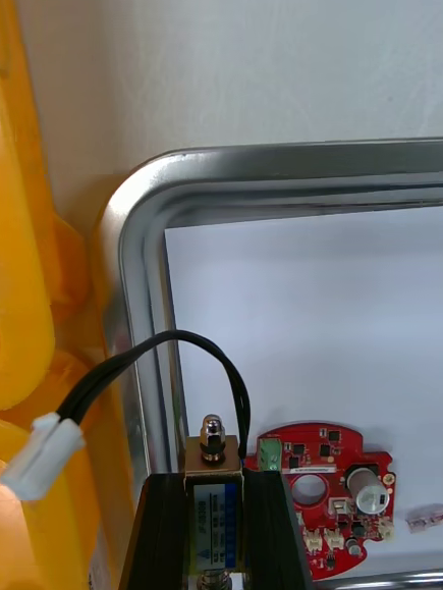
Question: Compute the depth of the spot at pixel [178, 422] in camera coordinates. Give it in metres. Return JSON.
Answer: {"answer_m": 0.194}

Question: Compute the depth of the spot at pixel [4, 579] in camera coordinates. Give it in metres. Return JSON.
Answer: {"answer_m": 0.225}

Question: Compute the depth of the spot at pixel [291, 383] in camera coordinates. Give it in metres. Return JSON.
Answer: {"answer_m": 0.195}

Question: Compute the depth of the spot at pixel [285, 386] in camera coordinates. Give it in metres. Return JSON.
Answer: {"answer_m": 0.195}

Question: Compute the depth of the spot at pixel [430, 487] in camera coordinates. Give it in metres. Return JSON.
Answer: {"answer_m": 0.217}

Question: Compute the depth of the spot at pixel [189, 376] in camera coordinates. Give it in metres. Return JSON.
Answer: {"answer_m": 0.191}

